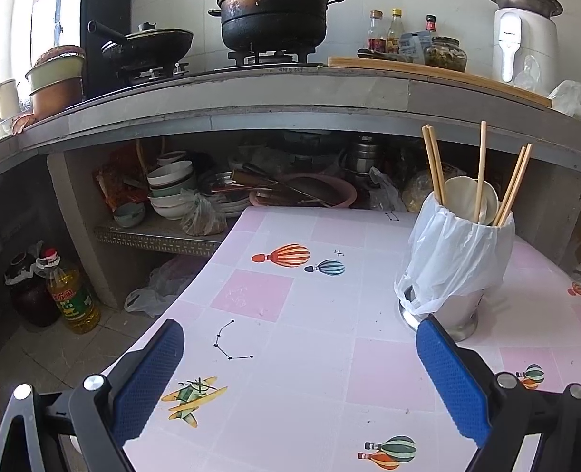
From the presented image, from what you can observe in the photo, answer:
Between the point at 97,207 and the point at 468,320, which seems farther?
the point at 97,207

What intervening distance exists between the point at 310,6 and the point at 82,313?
1213 mm

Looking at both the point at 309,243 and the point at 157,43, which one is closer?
the point at 309,243

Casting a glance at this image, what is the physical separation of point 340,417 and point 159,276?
3.422 ft

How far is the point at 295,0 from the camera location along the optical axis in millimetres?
502

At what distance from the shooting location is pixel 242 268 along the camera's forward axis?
46.4 cm

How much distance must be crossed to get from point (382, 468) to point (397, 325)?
0.194m

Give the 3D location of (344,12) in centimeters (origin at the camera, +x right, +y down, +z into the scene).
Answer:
(17.7, -76.6, 76.8)

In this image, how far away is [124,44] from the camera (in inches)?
22.43

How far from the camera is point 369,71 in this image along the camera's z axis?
40.5cm

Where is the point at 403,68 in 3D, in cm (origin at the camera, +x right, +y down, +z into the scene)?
(18.3, -27.6, 39.6)

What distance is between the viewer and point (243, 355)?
0.315m

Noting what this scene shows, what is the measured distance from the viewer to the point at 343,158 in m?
0.962

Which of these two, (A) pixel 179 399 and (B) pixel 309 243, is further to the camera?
(B) pixel 309 243

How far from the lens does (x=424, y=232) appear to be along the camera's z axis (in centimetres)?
28.3

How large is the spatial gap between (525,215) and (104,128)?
105.1cm

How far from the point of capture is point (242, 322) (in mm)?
364

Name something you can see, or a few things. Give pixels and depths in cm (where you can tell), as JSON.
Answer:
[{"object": "oil bottle", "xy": [71, 293], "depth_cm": 82.4}, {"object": "white appliance", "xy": [520, 39]}, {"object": "black pot", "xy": [275, 11], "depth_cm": 51.1}, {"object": "grey counter", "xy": [252, 96], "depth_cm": 46.5}]
